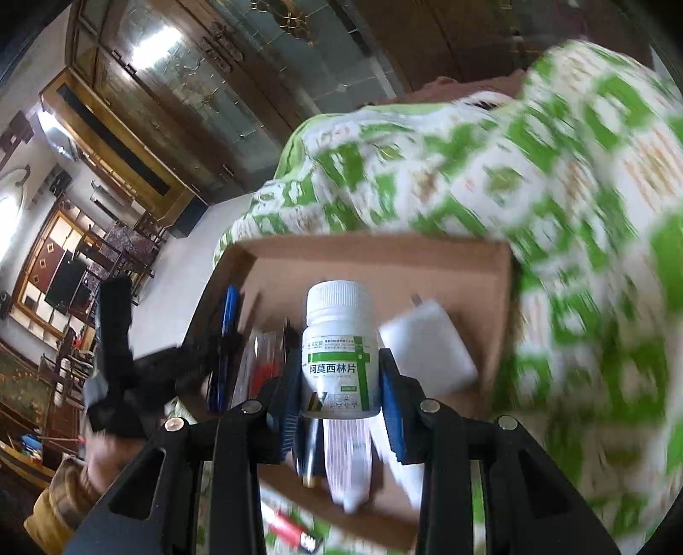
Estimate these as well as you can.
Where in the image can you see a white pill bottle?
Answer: [340, 346]
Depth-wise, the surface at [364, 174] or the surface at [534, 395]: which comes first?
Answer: the surface at [534, 395]
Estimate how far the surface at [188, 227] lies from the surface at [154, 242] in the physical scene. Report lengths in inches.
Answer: Looks like 36.1 inches.
